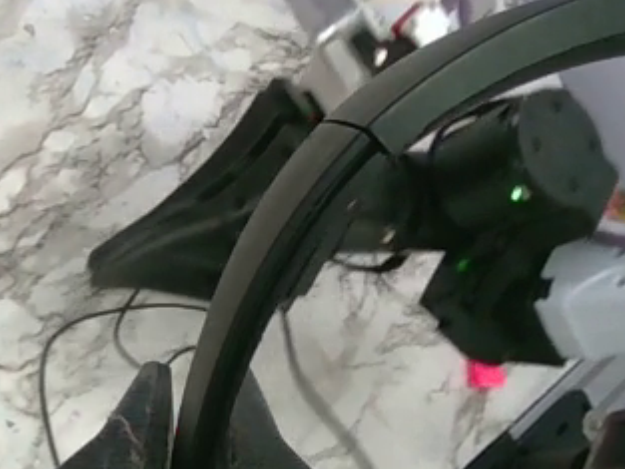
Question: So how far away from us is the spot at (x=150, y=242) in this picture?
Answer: 40.6 centimetres.

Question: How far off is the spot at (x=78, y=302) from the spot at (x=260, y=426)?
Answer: 43.2 centimetres.

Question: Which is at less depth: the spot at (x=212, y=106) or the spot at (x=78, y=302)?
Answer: The spot at (x=78, y=302).

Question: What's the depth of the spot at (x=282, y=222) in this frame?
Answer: 10.2 centimetres.

